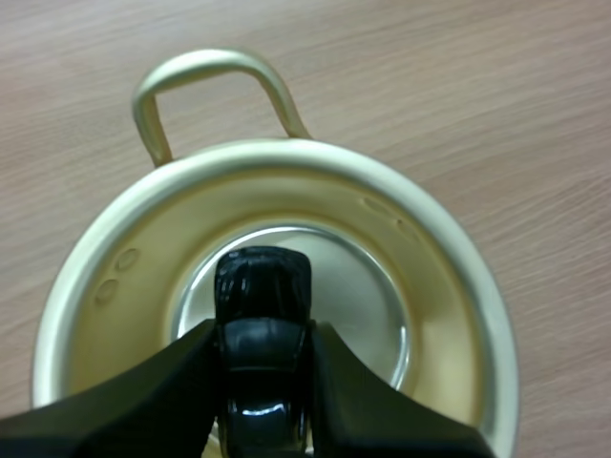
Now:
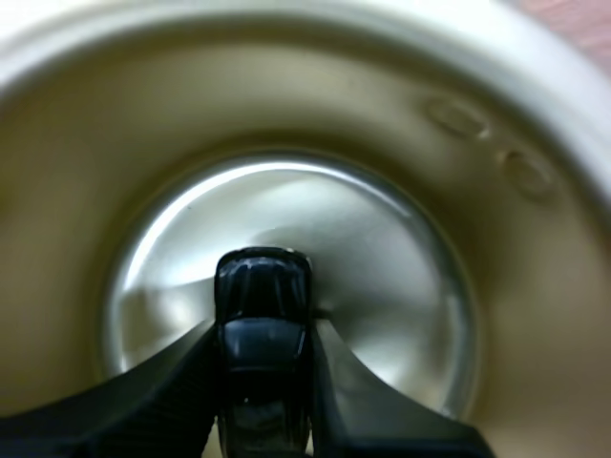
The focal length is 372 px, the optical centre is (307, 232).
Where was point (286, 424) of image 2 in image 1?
moved
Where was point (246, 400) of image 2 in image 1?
moved
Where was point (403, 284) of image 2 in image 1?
[366, 303]
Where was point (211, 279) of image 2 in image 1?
hidden
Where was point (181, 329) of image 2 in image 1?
hidden
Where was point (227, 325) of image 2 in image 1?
on the gripper
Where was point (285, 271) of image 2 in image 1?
on the gripper
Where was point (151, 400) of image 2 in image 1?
on the gripper
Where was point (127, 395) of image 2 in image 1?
on the gripper
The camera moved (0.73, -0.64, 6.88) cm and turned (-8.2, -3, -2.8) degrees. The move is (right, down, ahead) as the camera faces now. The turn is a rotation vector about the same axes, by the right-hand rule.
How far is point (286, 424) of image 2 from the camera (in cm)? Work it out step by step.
Match in image 1: it moved, so can't triangulate
Estimated depth ≈ 9.9 cm
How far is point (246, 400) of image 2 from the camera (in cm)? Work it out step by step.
Match in image 1: it moved, so can't triangulate
Estimated depth ≈ 9.9 cm
